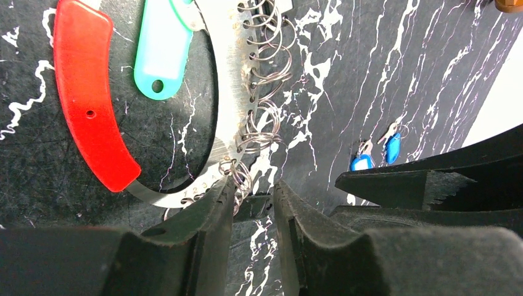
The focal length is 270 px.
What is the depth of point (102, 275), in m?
0.03
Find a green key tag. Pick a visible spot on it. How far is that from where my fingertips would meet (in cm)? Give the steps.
Where the fingertips would meet: at (252, 182), depth ≈ 14.9 cm
Green key tag: at (161, 52), depth ≈ 11.6 cm
Ahead = object depth - fingertip depth = 11.6 - 14.9 = -3.3 cm
Right of the fingertips ≈ -3.9 cm
Down from the fingertips ≈ -6.0 cm
Total distance = √(ahead² + right² + down²) = √((-3.3)² + (-3.9)² + (-6.0)²) = 7.9 cm
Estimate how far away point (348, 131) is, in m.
0.24
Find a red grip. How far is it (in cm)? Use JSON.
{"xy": [86, 105], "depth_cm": 10.6}
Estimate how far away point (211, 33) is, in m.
0.13
